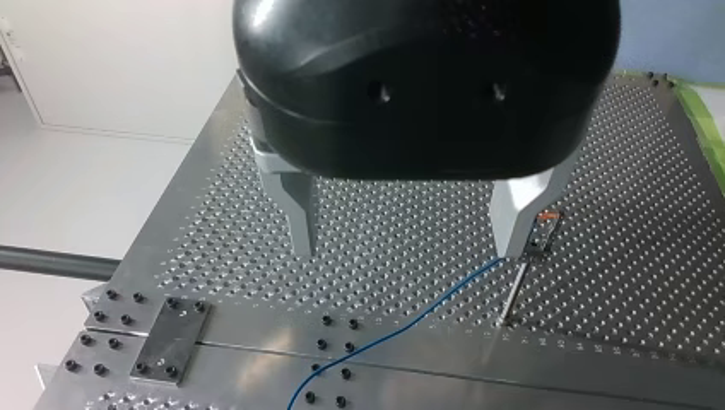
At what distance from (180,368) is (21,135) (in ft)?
5.910

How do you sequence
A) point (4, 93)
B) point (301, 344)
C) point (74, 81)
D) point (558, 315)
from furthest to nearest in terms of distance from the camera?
point (4, 93)
point (74, 81)
point (558, 315)
point (301, 344)

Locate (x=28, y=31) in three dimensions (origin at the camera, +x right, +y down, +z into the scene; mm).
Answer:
(-1086, -606, 1655)

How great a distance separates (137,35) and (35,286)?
0.803 metres

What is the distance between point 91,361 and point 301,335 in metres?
0.211

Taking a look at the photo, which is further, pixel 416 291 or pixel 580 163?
pixel 580 163

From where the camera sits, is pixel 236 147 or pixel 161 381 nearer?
pixel 161 381

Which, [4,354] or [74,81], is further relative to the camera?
[74,81]

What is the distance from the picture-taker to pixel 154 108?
5.900ft

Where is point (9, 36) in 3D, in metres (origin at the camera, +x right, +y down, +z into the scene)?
(-1.165, -0.599, 1.679)

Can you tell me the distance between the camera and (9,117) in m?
1.970

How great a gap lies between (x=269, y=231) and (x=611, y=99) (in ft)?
2.209

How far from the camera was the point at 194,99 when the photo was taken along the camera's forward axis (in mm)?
1748

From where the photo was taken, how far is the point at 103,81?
174.9 cm

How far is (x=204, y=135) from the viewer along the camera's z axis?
0.808 meters

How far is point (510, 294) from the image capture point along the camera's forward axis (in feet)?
1.826

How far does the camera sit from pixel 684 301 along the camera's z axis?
61.7cm

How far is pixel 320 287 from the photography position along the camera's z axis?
1.992ft

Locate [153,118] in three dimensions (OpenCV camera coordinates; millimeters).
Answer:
(-756, -360, 1831)

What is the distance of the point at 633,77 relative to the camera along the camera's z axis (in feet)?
3.311

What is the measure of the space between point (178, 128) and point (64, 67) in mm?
403

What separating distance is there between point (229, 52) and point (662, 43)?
117.3cm

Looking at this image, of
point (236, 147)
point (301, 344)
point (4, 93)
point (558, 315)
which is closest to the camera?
point (301, 344)
